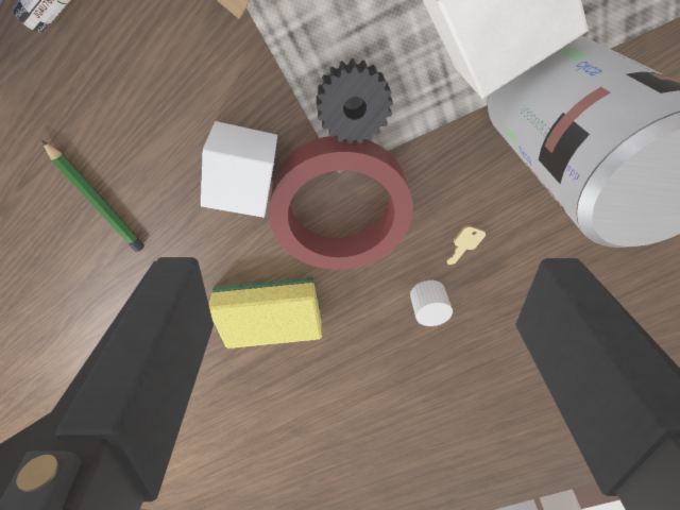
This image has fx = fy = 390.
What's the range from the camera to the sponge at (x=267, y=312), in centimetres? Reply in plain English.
From where the picture was taken, the sponge at (x=267, y=312) is about 34.0 cm away.
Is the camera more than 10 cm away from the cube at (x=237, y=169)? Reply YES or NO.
YES.
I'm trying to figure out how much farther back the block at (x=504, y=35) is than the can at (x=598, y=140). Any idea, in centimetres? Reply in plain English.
Along the optical axis, the block at (x=504, y=35) is offset behind the can at (x=598, y=140) by 2.4 cm.
